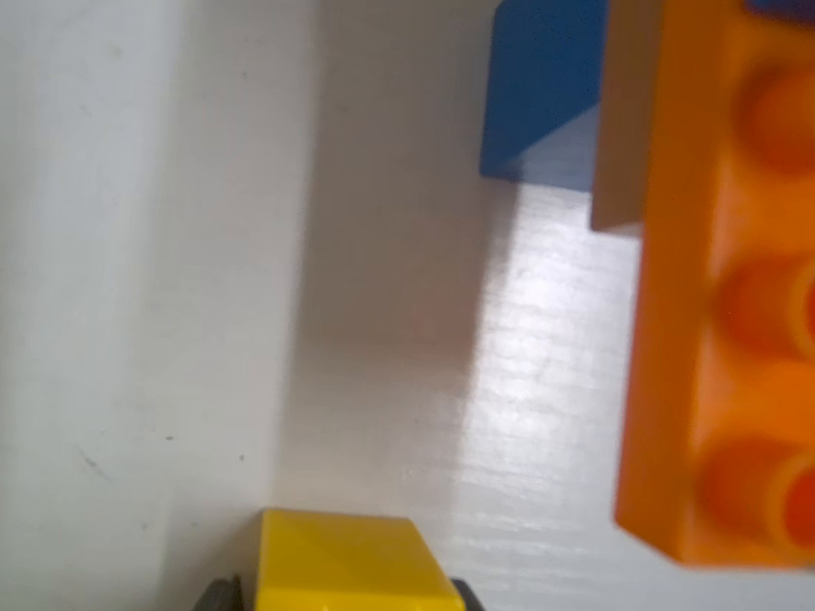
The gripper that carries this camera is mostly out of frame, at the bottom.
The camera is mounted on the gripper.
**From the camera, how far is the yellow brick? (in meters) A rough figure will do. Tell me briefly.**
0.07 m.

